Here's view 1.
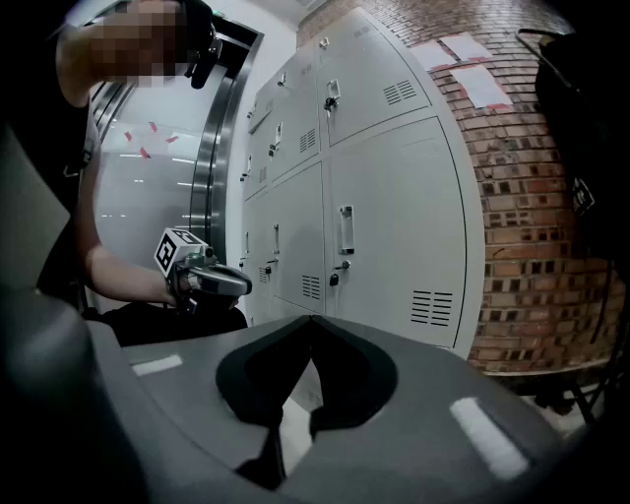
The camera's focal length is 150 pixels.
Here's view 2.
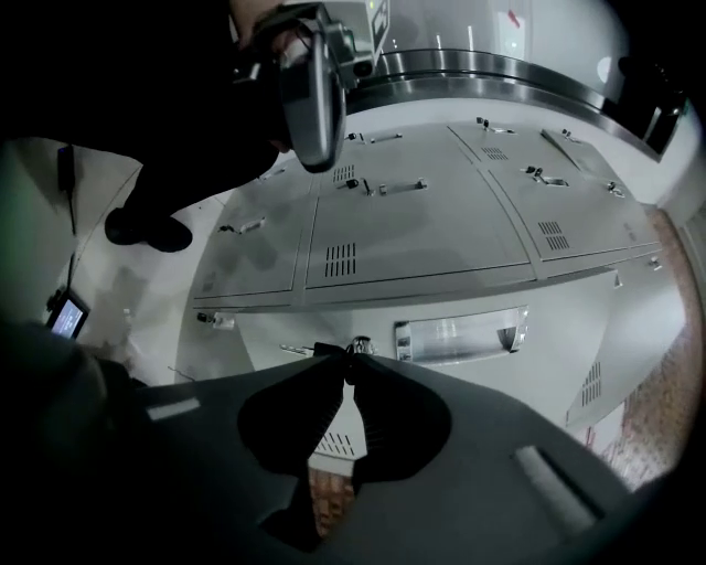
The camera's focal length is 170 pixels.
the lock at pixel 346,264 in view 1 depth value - 330 mm
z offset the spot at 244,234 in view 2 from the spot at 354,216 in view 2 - 101 mm
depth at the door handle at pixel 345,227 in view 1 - 334 mm
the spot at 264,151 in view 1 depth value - 615 mm
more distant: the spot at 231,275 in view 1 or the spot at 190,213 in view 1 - the spot at 190,213 in view 1
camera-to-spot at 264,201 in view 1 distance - 597 mm
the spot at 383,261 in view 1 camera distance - 277 mm
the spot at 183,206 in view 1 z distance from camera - 707 mm
